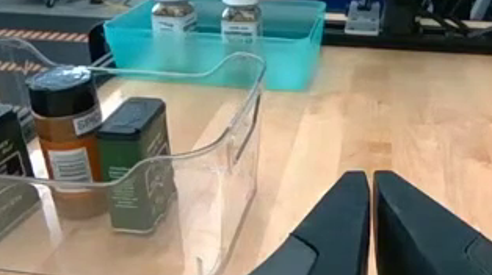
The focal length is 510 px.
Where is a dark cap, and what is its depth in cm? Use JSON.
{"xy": [60, 86], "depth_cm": 34.6}
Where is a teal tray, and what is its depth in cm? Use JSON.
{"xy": [185, 53], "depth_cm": 61.0}
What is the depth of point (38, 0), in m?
4.174
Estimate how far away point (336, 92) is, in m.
0.613
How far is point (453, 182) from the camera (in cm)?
44.5
